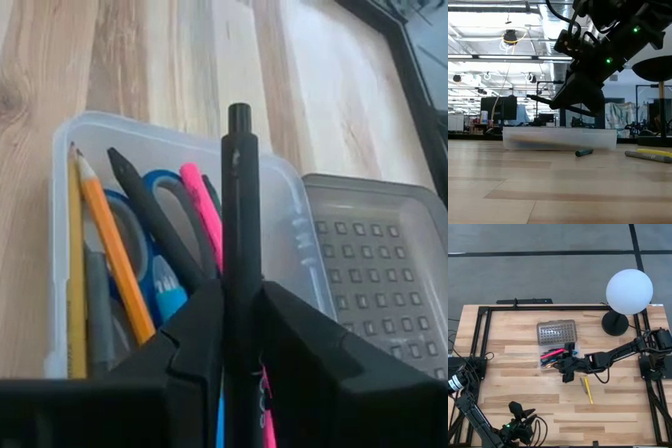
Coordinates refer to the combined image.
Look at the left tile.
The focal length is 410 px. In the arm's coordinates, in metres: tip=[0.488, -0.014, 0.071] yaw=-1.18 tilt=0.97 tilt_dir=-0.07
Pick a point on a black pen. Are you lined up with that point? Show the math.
Black pen: at (235, 198)
Going straight down, the gripper lands at: (118, 345)
Offset right in the picture ~ -0.011 m, ignoring height (the point only appears right of the landing spot because of the viewpoint)
Offset up in the picture ~ 0.020 m
Picture right, in the arm's axes = (cos(yaw), sin(yaw)) = (cos(-1.18), sin(-1.18)) = (0.381, -0.925)
Picture up, in the arm's axes = (-sin(yaw), cos(yaw)) = (0.925, 0.381)
Move = offset right * picture right + offset up * picture up = -0.011 * (0.381, -0.925) + 0.020 * (0.925, 0.381) = (0.014, 0.018) m
Target = tip + move = (0.488, -0.014) + (0.014, 0.018) = (0.502, 0.004) m
Distance to move = sqrt(0.014**2 + 0.018**2) = 0.023 m
Lined up (within 0.02 m)? 0.023 >= 0.02, so no
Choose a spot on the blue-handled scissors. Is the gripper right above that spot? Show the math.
Blue-handled scissors: at (198, 229)
Going straight down, the gripper lands at: (118, 345)
Offset right in the picture ~ 0.025 m
Offset up in the picture ~ 0.053 m
Picture right, in the arm's axes = (cos(yaw), sin(yaw)) = (cos(-1.18), sin(-1.18)) = (0.381, -0.925)
Picture up, in the arm's axes = (-sin(yaw), cos(yaw)) = (0.925, 0.381)
Move = offset right * picture right + offset up * picture up = 0.025 * (0.381, -0.925) + 0.053 * (0.925, 0.381) = (0.059, -0.003) m
Target = tip + move = (0.488, -0.014) + (0.059, -0.003) = (0.547, -0.017) m
Distance to move = sqrt(0.059**2 + (-0.003)**2) = 0.059 m
Lined up (within 0.02 m)? 0.059 >= 0.02, so no
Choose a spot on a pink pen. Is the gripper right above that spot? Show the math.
Pink pen: at (199, 204)
Going straight down, the gripper lands at: (118, 345)
Offset right in the picture ~ 0.025 m
Offset up in the picture ~ 0.065 m
Picture right, in the arm's axes = (cos(yaw), sin(yaw)) = (cos(-1.18), sin(-1.18)) = (0.381, -0.925)
Picture up, in the arm's axes = (-sin(yaw), cos(yaw)) = (0.925, 0.381)
Move = offset right * picture right + offset up * picture up = 0.025 * (0.381, -0.925) + 0.065 * (0.925, 0.381) = (0.070, 0.002) m
Target = tip + move = (0.488, -0.014) + (0.070, 0.002) = (0.558, -0.012) m
Distance to move = sqrt(0.070**2 + 0.002**2) = 0.070 m
Lined up (within 0.02 m)? 0.070 >= 0.02, so no
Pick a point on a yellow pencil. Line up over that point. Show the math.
Yellow pencil: at (77, 254)
Going straight down, the gripper lands at: (118, 345)
Offset right in the picture ~ -0.031 m
Offset up in the picture ~ 0.024 m
Picture right, in the arm's axes = (cos(yaw), sin(yaw)) = (cos(-1.18), sin(-1.18)) = (0.381, -0.925)
Picture up, in the arm's axes = (-sin(yaw), cos(yaw)) = (0.925, 0.381)
Move = offset right * picture right + offset up * picture up = -0.031 * (0.381, -0.925) + 0.024 * (0.925, 0.381) = (0.010, 0.038) m
Target = tip + move = (0.488, -0.014) + (0.010, 0.038) = (0.498, 0.024) m
Distance to move = sqrt(0.010**2 + 0.038**2) = 0.039 m
Already lined up (within 0.02 m)? 0.039 >= 0.02, so no
